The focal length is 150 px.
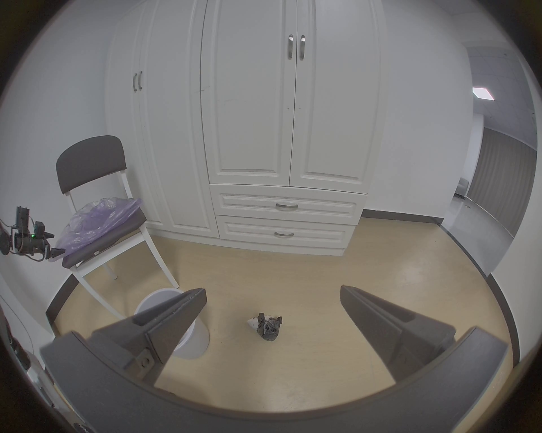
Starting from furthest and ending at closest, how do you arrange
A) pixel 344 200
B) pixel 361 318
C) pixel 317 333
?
pixel 344 200 > pixel 317 333 > pixel 361 318

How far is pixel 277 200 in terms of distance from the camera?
71.5cm

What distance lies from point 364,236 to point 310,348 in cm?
93.8

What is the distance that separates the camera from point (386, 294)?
629 millimetres

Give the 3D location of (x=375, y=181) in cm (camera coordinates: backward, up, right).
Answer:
(-112.2, 32.0, 93.6)

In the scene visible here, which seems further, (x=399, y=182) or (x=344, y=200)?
(x=399, y=182)

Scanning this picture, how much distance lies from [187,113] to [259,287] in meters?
0.915

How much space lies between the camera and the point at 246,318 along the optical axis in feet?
1.854

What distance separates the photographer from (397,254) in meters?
0.877

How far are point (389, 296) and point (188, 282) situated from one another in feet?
3.678

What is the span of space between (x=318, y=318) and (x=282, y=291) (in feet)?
0.721

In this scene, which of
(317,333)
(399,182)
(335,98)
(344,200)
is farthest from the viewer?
(399,182)

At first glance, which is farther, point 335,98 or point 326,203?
point 326,203

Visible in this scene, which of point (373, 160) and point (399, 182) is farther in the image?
point (399, 182)

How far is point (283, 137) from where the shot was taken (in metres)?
0.563

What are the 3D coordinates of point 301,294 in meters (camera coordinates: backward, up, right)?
(-0.676, -0.390, 0.157)

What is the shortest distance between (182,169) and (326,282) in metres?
0.981

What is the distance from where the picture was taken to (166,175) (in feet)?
2.295

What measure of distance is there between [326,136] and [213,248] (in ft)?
3.010

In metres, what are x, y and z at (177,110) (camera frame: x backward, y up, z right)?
(-0.514, 0.494, -0.437)

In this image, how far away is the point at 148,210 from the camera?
0.852m

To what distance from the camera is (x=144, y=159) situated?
65.1 cm

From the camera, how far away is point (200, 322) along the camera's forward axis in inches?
16.43
